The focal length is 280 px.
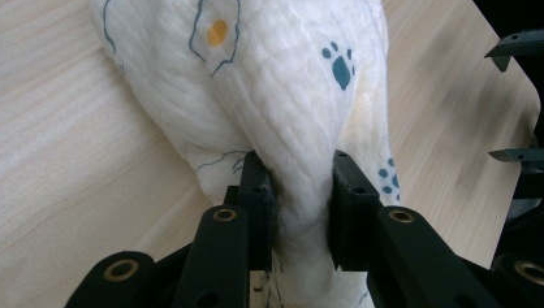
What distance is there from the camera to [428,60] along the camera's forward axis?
0.264m

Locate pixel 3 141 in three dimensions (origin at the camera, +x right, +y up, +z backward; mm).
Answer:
(-116, 6, -120)

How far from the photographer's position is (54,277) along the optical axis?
119 millimetres

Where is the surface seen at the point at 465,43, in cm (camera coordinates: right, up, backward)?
(20.5, 11.7, -29.7)

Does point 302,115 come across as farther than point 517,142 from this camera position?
No

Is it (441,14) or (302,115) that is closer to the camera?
(302,115)

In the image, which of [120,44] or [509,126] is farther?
[509,126]

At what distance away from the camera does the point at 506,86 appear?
0.315m

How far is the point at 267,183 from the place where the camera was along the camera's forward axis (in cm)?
8.2

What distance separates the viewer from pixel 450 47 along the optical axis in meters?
0.284

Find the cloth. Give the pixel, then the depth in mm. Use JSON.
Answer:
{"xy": [268, 81], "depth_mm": 79}

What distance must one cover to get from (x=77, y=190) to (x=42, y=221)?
0.018 meters

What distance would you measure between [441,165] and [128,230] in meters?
0.240

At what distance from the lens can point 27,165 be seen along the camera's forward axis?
0.122m

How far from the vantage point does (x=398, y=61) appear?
0.244 meters

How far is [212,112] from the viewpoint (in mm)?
97

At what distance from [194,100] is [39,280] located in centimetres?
10.2

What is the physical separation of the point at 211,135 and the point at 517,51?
0.249 metres
